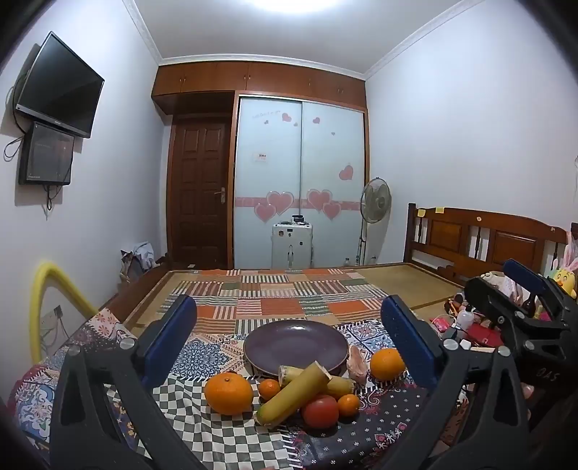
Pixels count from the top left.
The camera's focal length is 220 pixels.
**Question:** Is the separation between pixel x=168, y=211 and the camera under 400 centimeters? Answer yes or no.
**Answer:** Yes.

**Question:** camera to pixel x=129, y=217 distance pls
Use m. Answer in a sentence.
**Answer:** Looking through the camera, pixel x=129, y=217 is about 1.743 meters away.

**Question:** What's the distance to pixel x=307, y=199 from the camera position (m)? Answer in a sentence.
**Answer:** Pixel x=307, y=199 sits 2.354 meters from the camera.

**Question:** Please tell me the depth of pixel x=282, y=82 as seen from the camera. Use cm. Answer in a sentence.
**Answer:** The distance from the camera to pixel x=282, y=82 is 209.1 centimeters.

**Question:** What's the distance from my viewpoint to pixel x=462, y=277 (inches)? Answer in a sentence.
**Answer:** The distance from the camera to pixel x=462, y=277 is 44.9 inches.

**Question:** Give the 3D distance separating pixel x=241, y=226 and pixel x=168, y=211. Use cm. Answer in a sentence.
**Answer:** The straight-line distance between pixel x=241, y=226 and pixel x=168, y=211 is 116.5 centimeters.

